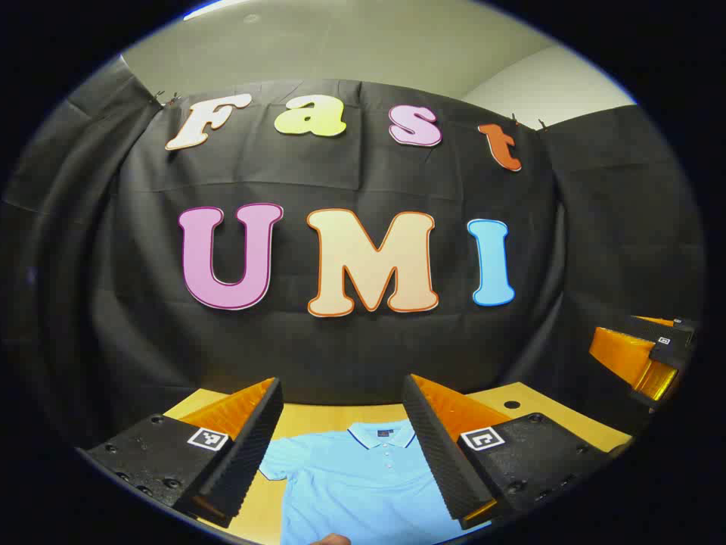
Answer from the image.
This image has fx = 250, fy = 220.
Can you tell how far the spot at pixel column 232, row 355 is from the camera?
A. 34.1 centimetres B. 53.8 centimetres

B. 53.8 centimetres

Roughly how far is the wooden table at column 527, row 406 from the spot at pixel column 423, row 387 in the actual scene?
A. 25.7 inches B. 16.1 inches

A. 25.7 inches

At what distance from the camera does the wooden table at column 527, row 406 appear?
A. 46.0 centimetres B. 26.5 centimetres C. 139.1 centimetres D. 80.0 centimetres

A. 46.0 centimetres

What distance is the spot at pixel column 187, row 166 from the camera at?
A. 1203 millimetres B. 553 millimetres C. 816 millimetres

B. 553 millimetres

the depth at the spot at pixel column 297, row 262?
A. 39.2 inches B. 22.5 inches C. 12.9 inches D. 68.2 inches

B. 22.5 inches

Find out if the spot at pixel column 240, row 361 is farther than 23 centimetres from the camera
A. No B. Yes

B. Yes

